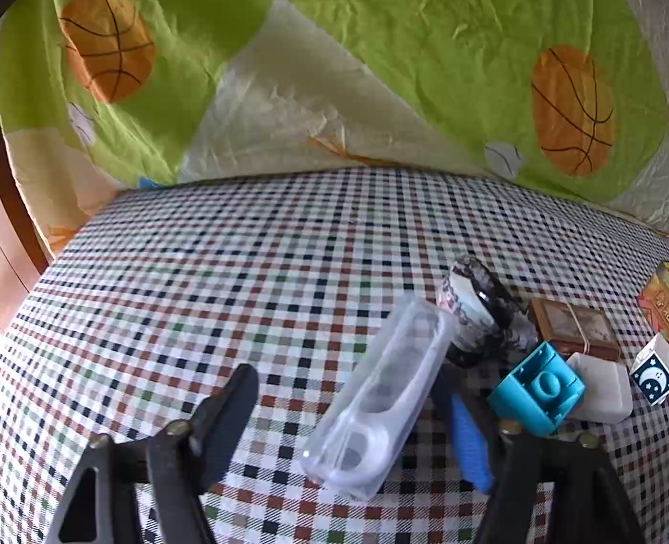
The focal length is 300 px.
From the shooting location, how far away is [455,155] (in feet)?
0.99

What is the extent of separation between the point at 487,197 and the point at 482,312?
215 millimetres

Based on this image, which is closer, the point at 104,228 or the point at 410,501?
the point at 410,501

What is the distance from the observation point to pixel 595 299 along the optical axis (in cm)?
18.1

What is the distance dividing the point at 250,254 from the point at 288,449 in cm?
14.3

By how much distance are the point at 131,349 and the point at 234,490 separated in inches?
4.32

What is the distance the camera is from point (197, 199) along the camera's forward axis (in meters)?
0.29

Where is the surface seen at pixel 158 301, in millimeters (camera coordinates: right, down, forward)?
(-123, 19, 179)

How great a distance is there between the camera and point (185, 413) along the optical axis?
0.12 meters

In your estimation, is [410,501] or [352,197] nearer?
[410,501]

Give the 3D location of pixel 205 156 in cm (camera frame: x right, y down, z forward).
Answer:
(-13.5, -12.3, 27.1)

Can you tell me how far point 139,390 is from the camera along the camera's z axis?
0.13 m

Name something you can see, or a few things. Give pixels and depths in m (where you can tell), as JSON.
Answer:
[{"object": "clear plastic case", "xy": [381, 396]}, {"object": "white moon block", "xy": [655, 375]}, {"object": "white charger", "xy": [602, 392]}, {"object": "teal block", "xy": [537, 394], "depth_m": 0.090}, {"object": "brown card box", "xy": [576, 332], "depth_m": 0.137}]

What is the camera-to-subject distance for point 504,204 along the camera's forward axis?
278 millimetres

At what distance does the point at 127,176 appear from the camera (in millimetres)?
286

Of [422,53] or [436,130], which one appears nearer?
[422,53]

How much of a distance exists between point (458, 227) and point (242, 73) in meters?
0.25

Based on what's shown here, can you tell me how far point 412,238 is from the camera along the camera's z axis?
0.23 metres
